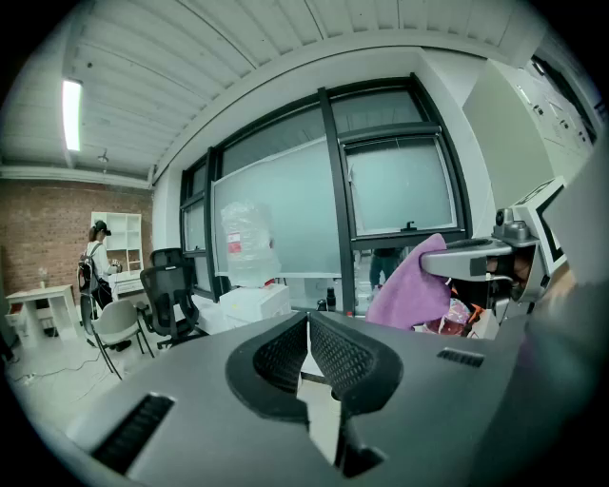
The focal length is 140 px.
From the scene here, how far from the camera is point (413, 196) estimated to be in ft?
2.85

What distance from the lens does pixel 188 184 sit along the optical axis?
2086mm

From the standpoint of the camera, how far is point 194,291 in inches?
82.13

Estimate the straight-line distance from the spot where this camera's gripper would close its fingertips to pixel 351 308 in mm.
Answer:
1062

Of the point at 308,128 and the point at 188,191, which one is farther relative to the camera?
the point at 188,191

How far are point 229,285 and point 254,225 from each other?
1.50 metres

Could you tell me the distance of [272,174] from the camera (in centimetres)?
135.3

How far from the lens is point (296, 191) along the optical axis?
1256 mm

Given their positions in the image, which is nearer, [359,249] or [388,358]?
[388,358]

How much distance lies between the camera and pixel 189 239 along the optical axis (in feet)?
6.83

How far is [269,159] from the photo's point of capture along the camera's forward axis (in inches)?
53.18

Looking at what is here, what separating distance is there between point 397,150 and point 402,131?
6.21 inches

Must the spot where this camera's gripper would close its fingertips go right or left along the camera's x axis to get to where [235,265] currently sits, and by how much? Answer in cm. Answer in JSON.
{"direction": "left", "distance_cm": 36.2}

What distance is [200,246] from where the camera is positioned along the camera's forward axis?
193.2 centimetres

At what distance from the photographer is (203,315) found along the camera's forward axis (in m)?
1.41

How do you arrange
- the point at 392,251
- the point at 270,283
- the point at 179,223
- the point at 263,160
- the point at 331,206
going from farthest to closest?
the point at 179,223 > the point at 263,160 > the point at 331,206 > the point at 392,251 > the point at 270,283

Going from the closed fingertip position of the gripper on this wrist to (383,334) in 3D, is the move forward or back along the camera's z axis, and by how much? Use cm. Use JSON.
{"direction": "back", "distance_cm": 4.4}

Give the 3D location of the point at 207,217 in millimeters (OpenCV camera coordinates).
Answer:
(-1297, -349, 1681)

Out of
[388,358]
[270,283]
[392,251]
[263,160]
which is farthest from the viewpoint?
[263,160]

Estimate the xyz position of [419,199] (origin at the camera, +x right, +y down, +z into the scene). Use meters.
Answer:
(0.817, -0.319, 0.853)

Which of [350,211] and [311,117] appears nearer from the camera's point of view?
[350,211]

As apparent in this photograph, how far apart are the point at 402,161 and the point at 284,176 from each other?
3.365 feet

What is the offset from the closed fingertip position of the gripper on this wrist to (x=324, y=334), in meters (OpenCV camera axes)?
(0.004, 0.005, -0.027)

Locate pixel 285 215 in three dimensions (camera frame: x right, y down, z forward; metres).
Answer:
(-0.182, -0.261, 1.311)

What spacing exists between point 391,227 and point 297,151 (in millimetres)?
1075

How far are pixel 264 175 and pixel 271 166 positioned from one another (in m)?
0.12

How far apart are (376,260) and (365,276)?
0.15m
